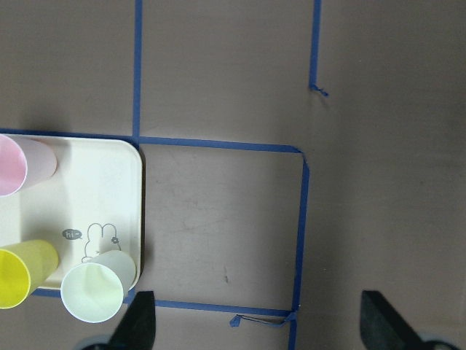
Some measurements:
Can you tell me whether the line-drawn bunny is within 50 cm of the gripper's fingertips in a straight line?
a) No b) Yes
Answer: b
Which side should the gripper move toward to increase its distance from the cup?
a) left b) right
Answer: b
